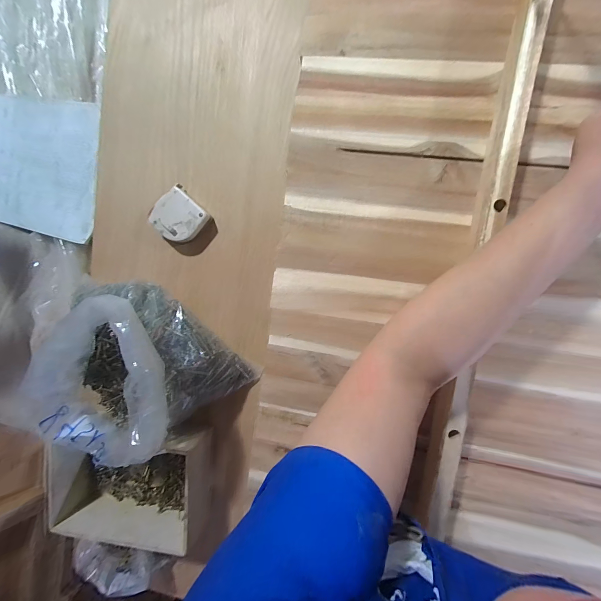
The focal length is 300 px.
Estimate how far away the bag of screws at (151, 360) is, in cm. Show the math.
Edge pixels: (176, 302), (52, 443)
Physical size ≈ 22.9 cm
Size in pixels = √((176 − 52)² + (443 − 302)²) = 188 px
Distance = focal length × physical size / size in pixels = 300 × 22.9 / 188 = 36.5 cm
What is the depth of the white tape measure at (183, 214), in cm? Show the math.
Edge pixels: (159, 198), (196, 236)
Physical size ≈ 7.1 cm
Size in pixels = √((196 − 159)² + (236 − 198)²) = 53 px
Distance = focal length × physical size / size in pixels = 300 × 7.1 / 53 = 40.2 cm
